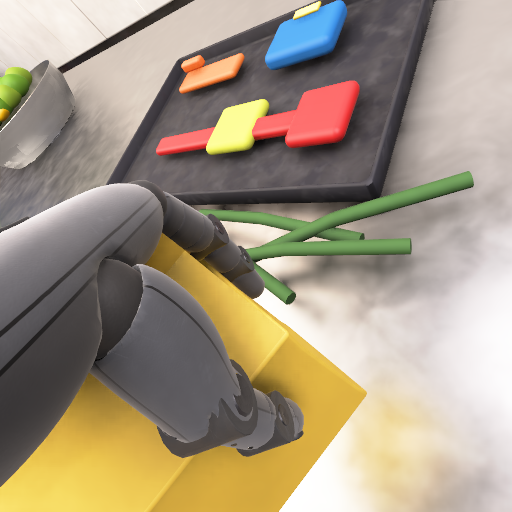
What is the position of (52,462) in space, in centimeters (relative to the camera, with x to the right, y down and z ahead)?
(-7.5, 7.7, 13.2)

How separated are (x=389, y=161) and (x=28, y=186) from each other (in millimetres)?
1211

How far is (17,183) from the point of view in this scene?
1.290m

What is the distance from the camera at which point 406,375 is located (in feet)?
1.032

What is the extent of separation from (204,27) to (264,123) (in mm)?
637

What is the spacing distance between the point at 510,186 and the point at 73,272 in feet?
1.298

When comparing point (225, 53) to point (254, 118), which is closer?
point (254, 118)

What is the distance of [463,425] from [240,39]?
2.629 feet

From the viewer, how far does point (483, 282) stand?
31.6 centimetres

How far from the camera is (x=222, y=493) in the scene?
0.160m

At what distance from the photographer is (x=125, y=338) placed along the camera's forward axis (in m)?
0.081

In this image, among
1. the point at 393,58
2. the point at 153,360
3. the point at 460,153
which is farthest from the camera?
the point at 393,58

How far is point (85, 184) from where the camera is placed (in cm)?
93.1

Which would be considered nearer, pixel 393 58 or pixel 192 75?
pixel 393 58

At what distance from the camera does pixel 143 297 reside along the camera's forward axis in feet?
0.276

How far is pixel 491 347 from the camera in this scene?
0.953 feet

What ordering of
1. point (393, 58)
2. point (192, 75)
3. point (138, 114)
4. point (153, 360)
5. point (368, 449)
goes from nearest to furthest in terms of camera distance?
point (153, 360) < point (368, 449) < point (393, 58) < point (192, 75) < point (138, 114)

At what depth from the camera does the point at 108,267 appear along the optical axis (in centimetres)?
8.4

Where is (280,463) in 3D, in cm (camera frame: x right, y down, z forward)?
(1.3, 10.7, 18.3)

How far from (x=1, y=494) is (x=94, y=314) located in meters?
0.112

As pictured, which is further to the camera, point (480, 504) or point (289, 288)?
point (289, 288)

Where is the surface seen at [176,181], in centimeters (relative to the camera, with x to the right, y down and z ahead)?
(-15.0, -14.1, 67.4)

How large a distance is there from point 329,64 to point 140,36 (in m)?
1.039
